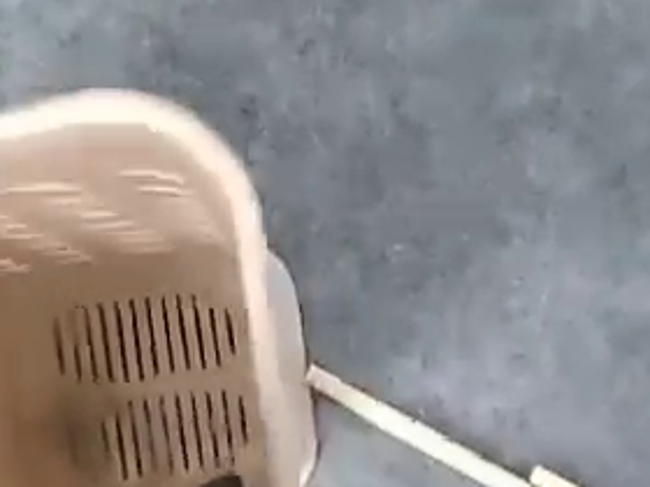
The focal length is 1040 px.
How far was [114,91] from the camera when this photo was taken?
0.934 ft

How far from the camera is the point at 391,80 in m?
0.28

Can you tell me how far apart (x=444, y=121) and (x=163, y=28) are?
79 mm

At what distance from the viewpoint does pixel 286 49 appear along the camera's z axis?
28.3 centimetres

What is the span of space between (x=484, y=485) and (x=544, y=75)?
0.357ft

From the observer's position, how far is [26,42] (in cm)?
28.8

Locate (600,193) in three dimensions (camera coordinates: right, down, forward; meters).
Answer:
(0.072, -0.013, 0.276)

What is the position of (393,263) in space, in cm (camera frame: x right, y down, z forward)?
(1.8, 0.5, 27.5)

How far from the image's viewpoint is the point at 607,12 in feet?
0.92

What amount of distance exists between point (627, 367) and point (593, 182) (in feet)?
0.16

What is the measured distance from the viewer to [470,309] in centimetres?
27.4

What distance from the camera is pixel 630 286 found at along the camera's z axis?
0.27 metres

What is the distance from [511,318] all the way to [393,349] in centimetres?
3.2

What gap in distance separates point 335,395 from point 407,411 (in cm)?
1.9

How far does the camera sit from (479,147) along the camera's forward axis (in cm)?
27.8

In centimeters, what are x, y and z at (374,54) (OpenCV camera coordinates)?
(1.3, -4.9, 28.2)

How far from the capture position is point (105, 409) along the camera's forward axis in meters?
0.27

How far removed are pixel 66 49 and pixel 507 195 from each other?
12.4cm
